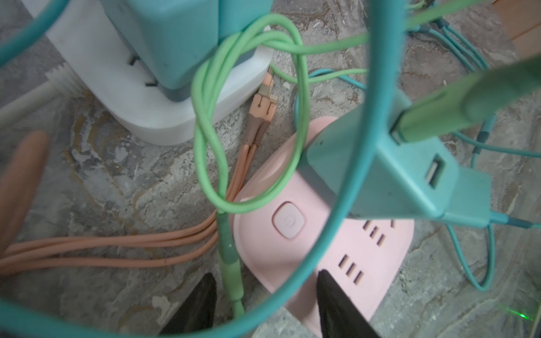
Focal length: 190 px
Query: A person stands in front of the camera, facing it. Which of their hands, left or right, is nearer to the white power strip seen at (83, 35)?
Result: right
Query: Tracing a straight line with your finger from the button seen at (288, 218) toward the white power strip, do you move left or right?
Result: left
